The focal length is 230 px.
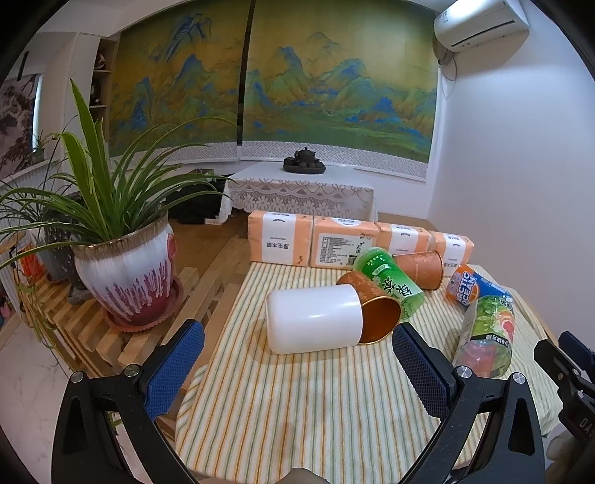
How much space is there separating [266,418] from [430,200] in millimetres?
1993

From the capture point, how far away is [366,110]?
4.605 feet

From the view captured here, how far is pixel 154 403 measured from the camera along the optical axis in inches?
2.18

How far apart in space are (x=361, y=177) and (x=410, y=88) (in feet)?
3.123

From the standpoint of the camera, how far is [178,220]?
1.366 meters

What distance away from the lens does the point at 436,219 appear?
1.612 metres

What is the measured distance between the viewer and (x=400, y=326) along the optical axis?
0.104 m

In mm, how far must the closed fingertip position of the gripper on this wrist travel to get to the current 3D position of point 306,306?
98

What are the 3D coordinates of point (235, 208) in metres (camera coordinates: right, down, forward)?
(-0.333, -0.237, 1.166)

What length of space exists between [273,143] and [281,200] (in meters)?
0.776

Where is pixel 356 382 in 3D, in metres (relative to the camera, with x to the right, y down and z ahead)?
(0.064, 0.143, 0.219)

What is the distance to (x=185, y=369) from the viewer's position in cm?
8.5

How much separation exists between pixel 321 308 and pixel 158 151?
6.880 feet

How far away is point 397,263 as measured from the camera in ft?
1.177

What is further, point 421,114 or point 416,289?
point 421,114

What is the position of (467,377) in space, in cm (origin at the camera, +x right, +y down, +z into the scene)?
(6.2, 4.6, 5.8)

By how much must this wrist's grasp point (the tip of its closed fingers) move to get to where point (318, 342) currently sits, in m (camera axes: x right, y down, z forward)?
(0.021, 0.059, 0.097)

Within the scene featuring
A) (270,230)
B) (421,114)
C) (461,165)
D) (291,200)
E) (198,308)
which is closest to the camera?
(198,308)

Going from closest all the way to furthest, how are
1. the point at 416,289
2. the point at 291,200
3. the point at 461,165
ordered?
the point at 416,289 → the point at 291,200 → the point at 461,165

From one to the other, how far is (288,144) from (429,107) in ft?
3.866

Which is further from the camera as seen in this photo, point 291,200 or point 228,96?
point 228,96

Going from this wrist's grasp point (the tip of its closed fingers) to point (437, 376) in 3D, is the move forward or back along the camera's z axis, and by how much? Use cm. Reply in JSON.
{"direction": "back", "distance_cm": 6.6}

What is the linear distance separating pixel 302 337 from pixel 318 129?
5.383 feet

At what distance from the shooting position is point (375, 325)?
0.912ft

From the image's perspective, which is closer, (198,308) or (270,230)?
(198,308)

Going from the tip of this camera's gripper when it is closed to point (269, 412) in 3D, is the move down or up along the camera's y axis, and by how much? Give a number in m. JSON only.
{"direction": "down", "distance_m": 0.120}

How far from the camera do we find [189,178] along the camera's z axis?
232 millimetres
